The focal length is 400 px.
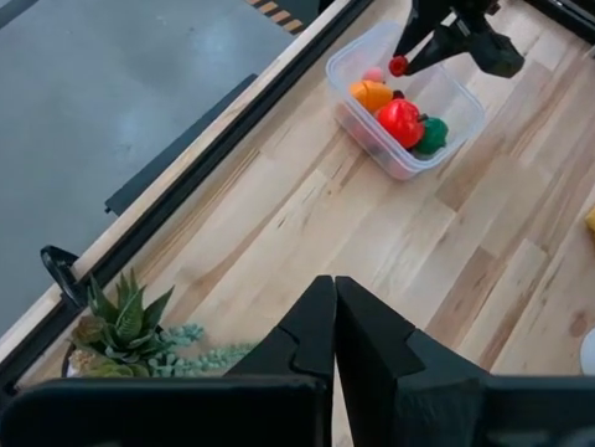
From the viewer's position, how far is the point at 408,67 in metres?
0.494

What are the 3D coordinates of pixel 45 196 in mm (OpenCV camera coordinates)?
(-871, -92, 1390)

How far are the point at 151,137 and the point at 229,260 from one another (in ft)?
3.878

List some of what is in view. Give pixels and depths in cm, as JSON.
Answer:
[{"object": "red fruit", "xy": [399, 121], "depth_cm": 46.8}]

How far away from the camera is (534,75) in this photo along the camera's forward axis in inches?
23.12

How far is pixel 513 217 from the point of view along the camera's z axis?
51.6cm

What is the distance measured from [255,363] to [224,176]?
17.66 inches

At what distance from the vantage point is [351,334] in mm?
81

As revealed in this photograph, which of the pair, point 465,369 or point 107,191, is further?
point 107,191

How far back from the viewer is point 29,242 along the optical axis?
1.341 meters

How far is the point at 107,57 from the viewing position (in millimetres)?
1576

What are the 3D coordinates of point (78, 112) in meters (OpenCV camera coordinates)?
(-0.811, -0.411, 1.494)

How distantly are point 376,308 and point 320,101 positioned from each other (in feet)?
1.614

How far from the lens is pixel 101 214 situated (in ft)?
4.556

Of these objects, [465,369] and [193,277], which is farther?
[193,277]

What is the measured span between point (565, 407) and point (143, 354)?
1.253ft

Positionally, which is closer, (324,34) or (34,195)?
(324,34)

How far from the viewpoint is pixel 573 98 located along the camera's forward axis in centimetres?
58.1
